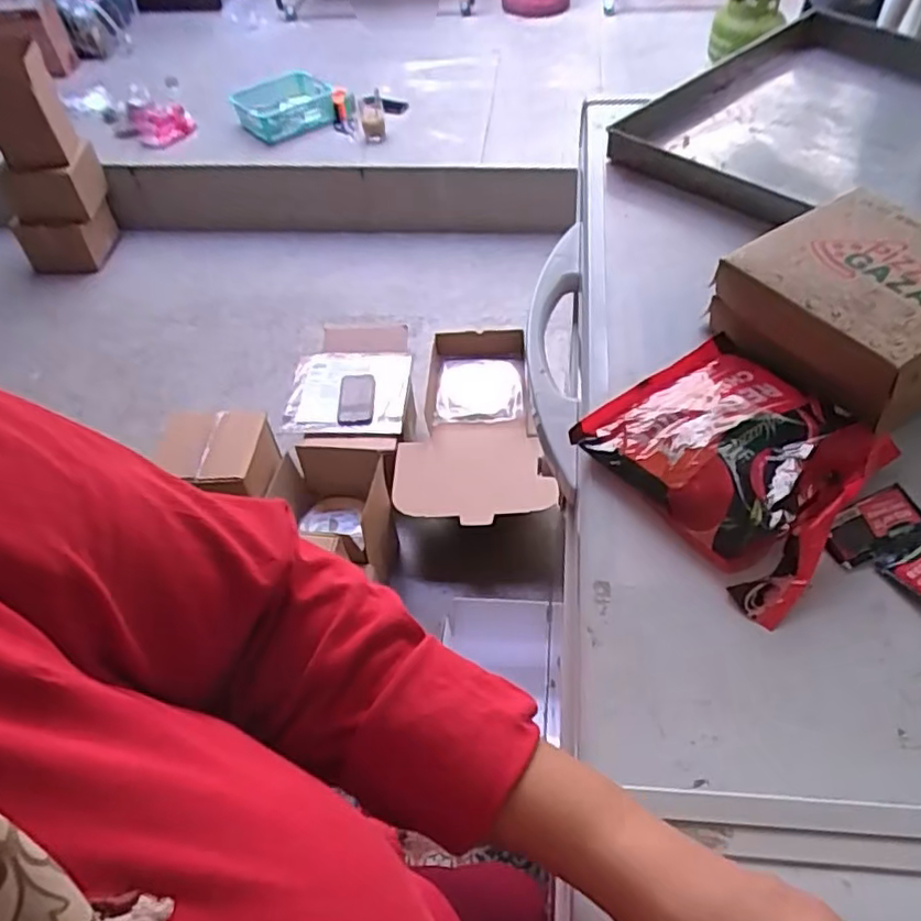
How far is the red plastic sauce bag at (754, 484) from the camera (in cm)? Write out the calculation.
Opposite edges: (589, 413), (790, 612)
Physical span ≈ 18.8 cm
Apparent span = √((790 − 589)² + (612 − 413)²) = 283 px
Focal length ≈ 700 px
Distance = focal length × physical span / apparent span = 700 × 18.8 / 283 = 46.5 cm
